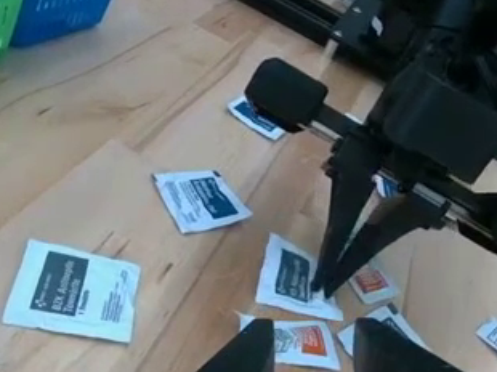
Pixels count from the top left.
**I need to know whether the white packet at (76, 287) is too wide for fingers that open to 40 millimeters. Is it?**
yep

**Right or left: which way would the white packet need to move to be horizontally centred in the frame?**
right

